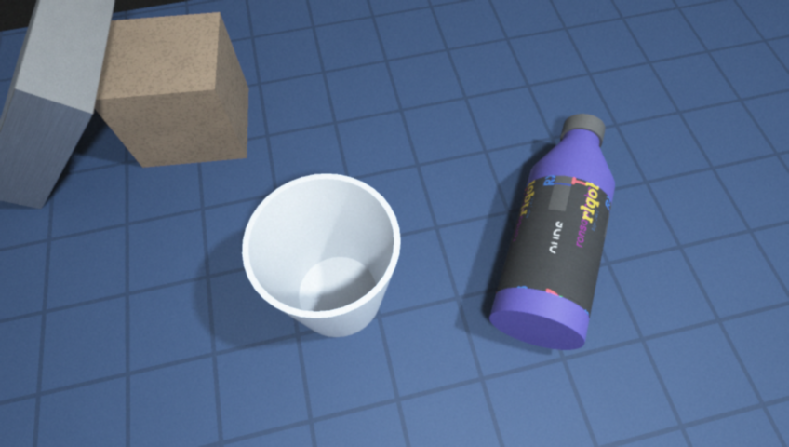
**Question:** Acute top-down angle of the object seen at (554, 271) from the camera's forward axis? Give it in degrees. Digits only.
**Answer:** 20

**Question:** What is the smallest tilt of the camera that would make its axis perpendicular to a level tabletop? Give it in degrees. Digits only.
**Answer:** 26

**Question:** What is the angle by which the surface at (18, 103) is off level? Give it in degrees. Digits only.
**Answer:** 90

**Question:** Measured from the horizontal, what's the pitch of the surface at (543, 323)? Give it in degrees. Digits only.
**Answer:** 90

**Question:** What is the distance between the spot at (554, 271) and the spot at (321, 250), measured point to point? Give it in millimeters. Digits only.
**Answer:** 155

